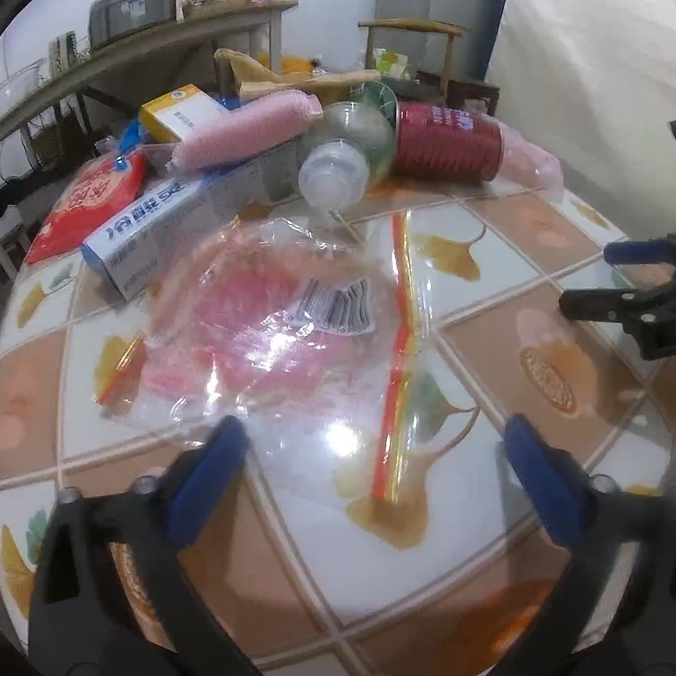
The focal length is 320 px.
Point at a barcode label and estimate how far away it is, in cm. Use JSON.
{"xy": [334, 311], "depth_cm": 15.7}
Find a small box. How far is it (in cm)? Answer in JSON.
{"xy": [184, 108], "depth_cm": 23.2}
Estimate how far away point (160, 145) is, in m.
0.22
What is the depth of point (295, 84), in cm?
22.5
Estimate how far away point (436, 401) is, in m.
0.13
